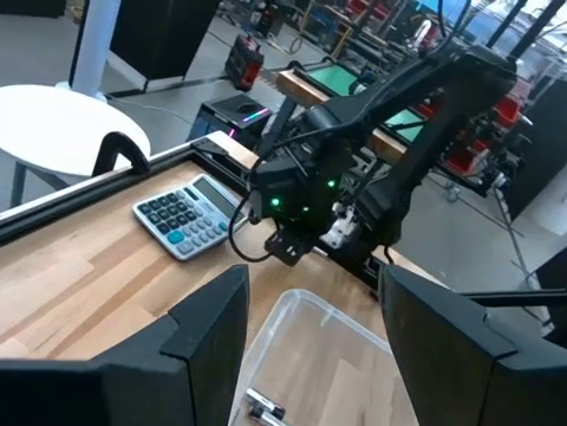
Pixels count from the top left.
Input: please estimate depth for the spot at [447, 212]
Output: 146.3 in
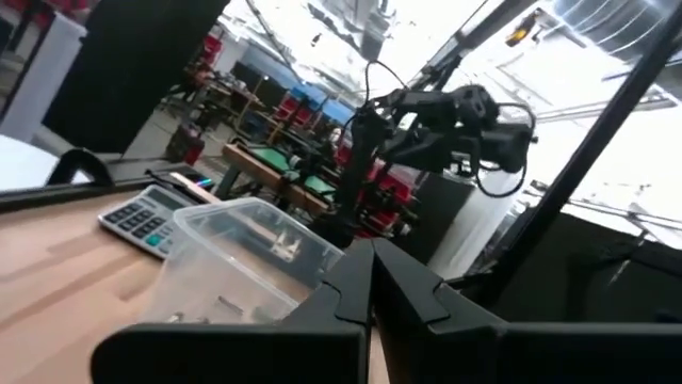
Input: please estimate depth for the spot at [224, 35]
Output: 198.5 in
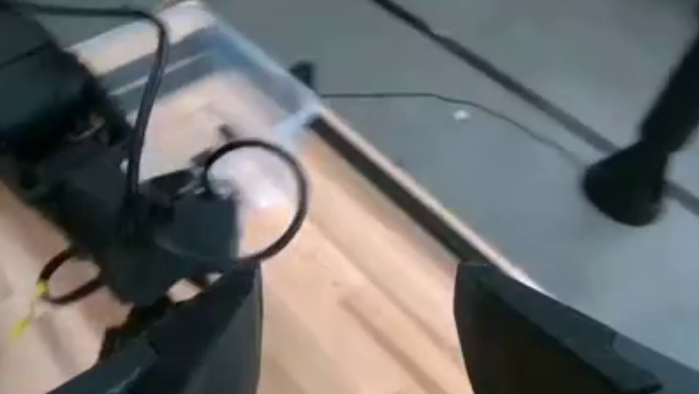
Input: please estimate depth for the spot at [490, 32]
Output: 98.1 in
